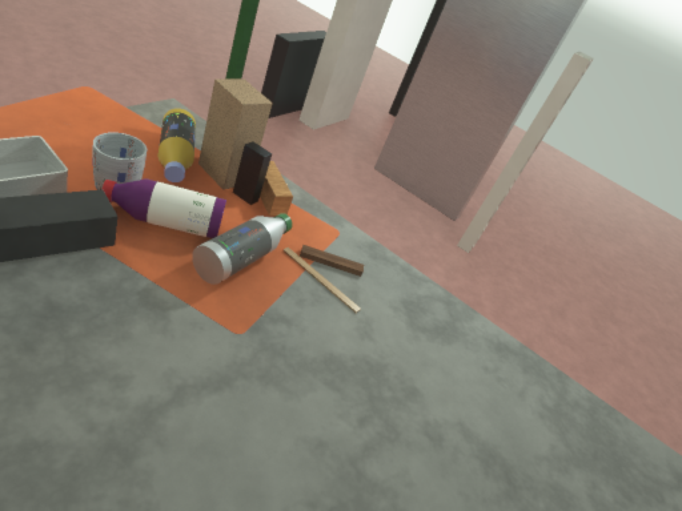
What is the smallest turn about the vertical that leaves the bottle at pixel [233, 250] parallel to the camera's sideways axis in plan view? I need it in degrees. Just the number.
57

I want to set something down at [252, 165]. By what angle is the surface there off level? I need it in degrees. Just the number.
90

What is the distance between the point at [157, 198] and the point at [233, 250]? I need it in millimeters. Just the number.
133

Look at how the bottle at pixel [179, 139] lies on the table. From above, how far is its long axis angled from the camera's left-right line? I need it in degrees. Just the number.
79

